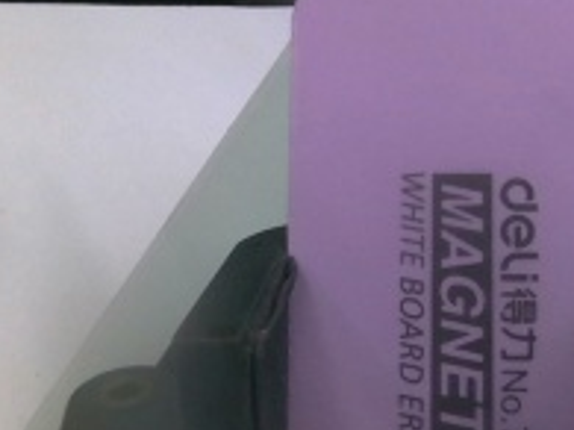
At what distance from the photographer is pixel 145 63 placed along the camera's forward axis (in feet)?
1.410

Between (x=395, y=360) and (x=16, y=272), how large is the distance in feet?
0.810

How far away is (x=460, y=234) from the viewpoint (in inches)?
3.40

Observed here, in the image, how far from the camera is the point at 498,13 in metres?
0.088

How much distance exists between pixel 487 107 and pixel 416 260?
0.024 meters

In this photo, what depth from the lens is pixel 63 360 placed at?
272 millimetres

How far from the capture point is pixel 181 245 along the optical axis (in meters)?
0.189

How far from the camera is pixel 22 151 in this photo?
34.9 centimetres

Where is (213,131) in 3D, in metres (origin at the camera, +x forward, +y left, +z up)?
(0.402, 0.042, 0.050)

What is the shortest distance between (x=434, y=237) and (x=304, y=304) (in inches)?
0.81

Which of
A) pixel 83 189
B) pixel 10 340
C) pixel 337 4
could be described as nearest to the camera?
pixel 337 4

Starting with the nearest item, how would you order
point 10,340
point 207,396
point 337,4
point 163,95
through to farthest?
1. point 207,396
2. point 337,4
3. point 10,340
4. point 163,95

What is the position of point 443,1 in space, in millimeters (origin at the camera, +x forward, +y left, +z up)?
(91, -23, 31)

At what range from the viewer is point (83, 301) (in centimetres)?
29.3

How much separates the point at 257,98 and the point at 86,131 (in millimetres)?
223

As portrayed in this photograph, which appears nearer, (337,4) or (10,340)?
(337,4)

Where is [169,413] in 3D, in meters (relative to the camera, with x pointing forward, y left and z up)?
(0.066, 0.011, -0.020)

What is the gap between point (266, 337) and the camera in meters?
0.075

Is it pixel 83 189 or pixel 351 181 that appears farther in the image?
pixel 83 189

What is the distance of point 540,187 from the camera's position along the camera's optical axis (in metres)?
0.084

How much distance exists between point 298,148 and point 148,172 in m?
0.276

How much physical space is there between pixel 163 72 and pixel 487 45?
0.361m

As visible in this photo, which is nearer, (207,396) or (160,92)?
(207,396)
